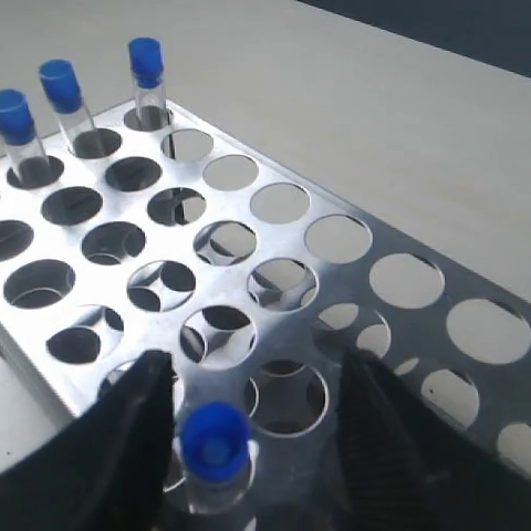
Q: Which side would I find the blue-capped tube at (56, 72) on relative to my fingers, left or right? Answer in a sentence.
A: To bring the tool in line with the blue-capped tube at (56, 72), nudge it left.
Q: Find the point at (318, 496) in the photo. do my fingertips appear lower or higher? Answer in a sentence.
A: In the photo, the fingertips appear higher than the point at (318, 496).
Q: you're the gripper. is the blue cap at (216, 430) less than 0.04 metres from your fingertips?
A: yes
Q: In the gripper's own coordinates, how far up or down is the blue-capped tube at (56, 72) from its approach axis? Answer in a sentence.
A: The TCP, moving up or down in the tool frame to center on the blue-capped tube at (56, 72), needs to go 0.061 metres up.
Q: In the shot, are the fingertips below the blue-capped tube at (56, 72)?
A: Yes.
